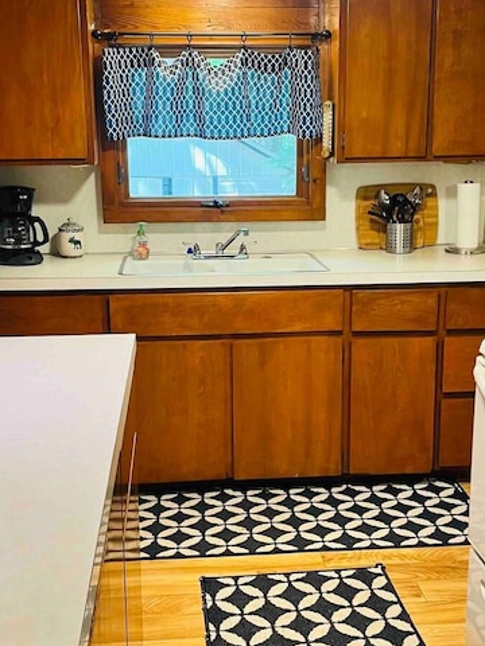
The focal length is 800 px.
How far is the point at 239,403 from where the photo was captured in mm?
3248

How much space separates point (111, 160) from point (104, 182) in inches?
4.0

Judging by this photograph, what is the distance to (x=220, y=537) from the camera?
298 centimetres

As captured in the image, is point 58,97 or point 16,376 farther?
point 58,97

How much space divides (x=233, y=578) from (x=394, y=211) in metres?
1.80

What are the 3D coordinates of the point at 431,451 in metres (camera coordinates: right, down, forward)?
(0.79, 0.54, 3.36)

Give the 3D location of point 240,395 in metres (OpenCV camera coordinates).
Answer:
(-0.01, 0.29, 3.24)

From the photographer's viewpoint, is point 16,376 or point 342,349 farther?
point 342,349

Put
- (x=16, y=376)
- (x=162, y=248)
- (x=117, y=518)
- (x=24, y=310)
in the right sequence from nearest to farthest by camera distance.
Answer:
(x=117, y=518) < (x=16, y=376) < (x=24, y=310) < (x=162, y=248)

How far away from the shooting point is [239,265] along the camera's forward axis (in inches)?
138

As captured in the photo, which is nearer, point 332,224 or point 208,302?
point 208,302

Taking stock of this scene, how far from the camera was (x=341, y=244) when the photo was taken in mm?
3767

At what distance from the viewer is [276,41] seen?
353 centimetres

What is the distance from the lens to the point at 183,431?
3.26 metres

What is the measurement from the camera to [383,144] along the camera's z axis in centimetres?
336

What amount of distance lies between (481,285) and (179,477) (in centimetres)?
145

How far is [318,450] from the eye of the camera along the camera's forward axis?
333cm

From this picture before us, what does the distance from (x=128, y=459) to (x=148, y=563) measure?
100cm

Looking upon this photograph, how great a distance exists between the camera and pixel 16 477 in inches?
52.8

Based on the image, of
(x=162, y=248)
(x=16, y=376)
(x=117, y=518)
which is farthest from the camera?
(x=162, y=248)

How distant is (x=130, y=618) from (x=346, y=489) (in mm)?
1613

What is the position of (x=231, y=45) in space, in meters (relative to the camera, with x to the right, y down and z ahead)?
(-0.05, -1.23, 3.53)

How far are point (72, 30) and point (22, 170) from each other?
0.74m
